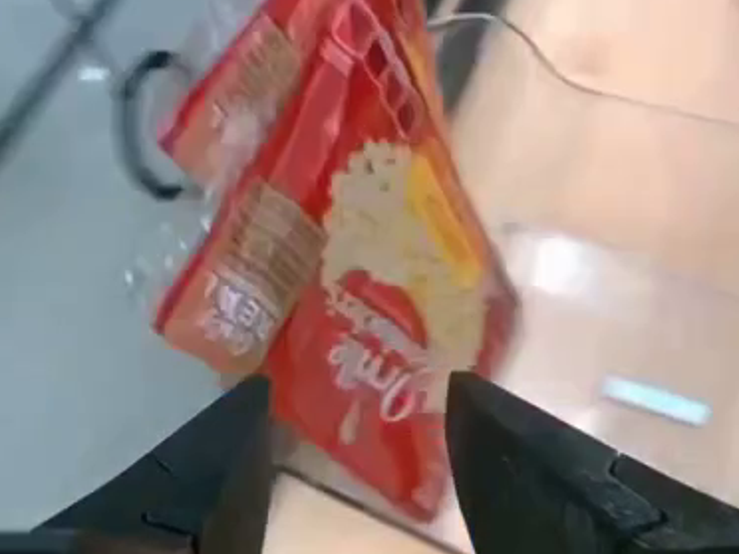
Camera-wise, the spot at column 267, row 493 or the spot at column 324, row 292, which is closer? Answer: the spot at column 267, row 493
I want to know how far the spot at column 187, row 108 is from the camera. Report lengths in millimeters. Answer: about 140 millimetres
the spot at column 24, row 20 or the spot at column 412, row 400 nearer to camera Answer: the spot at column 412, row 400
